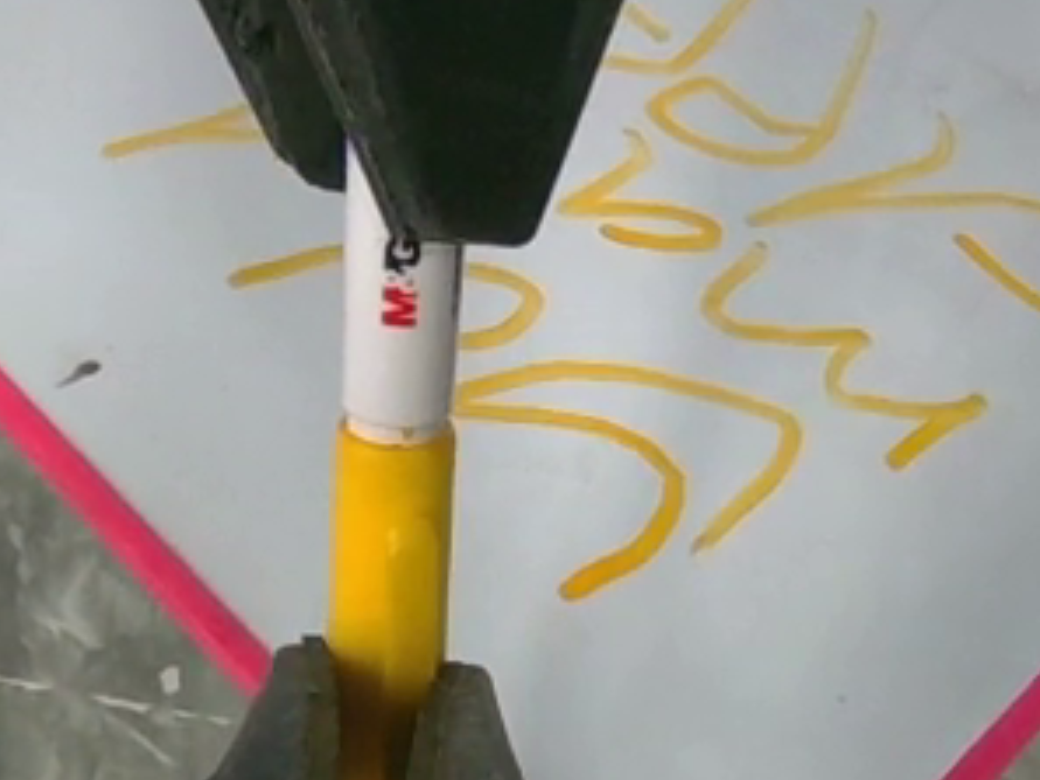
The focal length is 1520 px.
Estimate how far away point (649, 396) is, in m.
0.260
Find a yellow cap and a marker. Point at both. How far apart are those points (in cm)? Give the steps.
Yellow cap: at (390, 473), depth ≈ 13.0 cm
Marker: at (400, 271), depth ≈ 12.3 cm
Gap in the image plane ≈ 1.6 cm
Depth gap = 13.0 − 12.3 = 0.7 cm
Total distance = √(gap in the image plane² + depth gap²) = √(1.6² + 0.7²) = 1.7 cm
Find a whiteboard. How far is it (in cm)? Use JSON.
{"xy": [989, 246], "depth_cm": 29.8}
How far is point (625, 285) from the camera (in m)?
0.275
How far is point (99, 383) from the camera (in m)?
0.242
